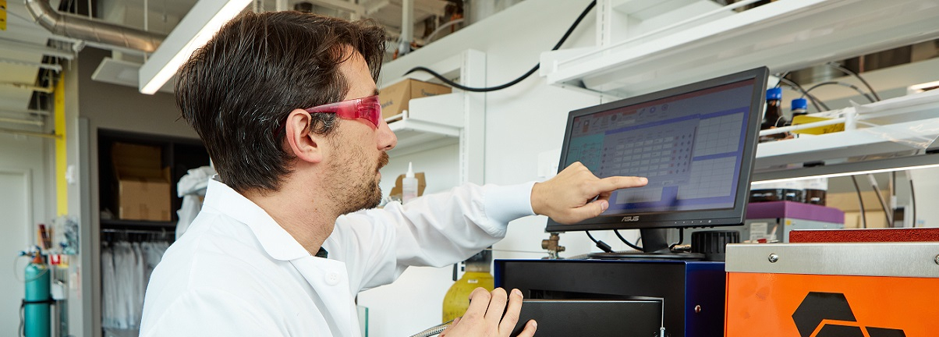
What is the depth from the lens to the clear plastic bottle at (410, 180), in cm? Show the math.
Edges: (409, 162), (408, 201)
Physical size across the view ≈ 13.2 cm
Apparent size = √((409 - 408)² + (201 - 162)²) = 39 px
Focal length ≈ 630 px
Distance = focal length × physical size / apparent size = 630 × 13.2 / 39 = 213.2 cm
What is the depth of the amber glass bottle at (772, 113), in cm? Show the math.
Edges: (775, 86), (775, 140)
Physical size across the view ≈ 12.5 cm
Apparent size = 140 - 86 = 54 px
Distance = focal length × physical size / apparent size = 630 × 12.5 / 54 = 145.8 cm
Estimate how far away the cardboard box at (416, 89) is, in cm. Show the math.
Edges: (383, 117), (451, 88)
Physical size across the view ≈ 26.1 cm
Apparent size = √((451 - 383)² + (117 - 88)²) = 74 px
Distance = focal length × physical size / apparent size = 630 × 26.1 / 74 = 222.2 cm
